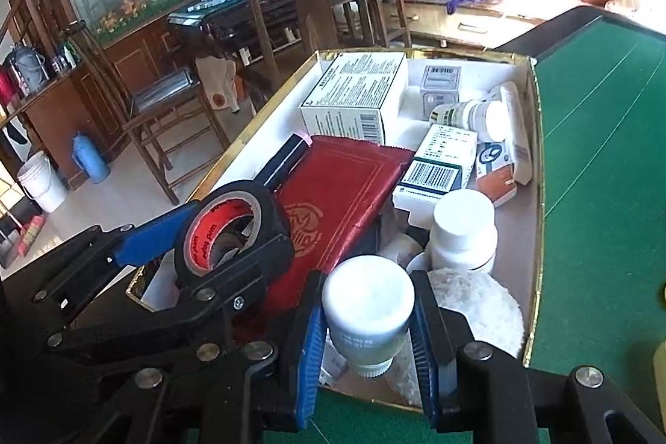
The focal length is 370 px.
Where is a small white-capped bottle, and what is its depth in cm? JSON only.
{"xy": [370, 315], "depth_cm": 9.9}
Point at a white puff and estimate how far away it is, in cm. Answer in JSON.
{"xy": [478, 300], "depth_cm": 13.9}
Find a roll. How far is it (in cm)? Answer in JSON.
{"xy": [246, 197], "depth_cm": 17.4}
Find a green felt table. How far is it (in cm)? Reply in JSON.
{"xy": [644, 149], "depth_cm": 26.4}
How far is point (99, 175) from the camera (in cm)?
202.7
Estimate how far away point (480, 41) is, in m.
2.04
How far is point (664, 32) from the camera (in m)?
0.43
